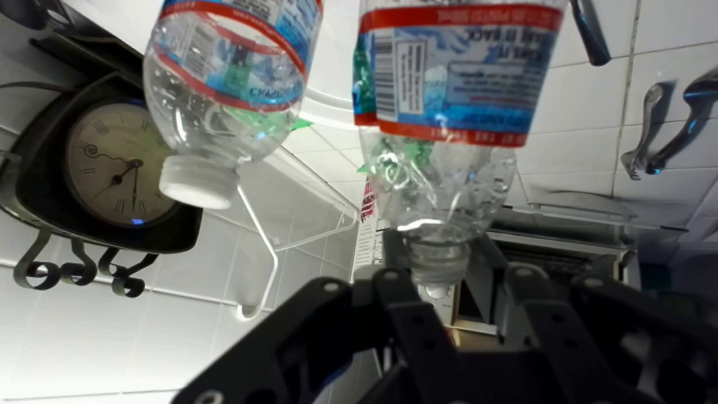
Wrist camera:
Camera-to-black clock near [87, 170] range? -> 392 mm
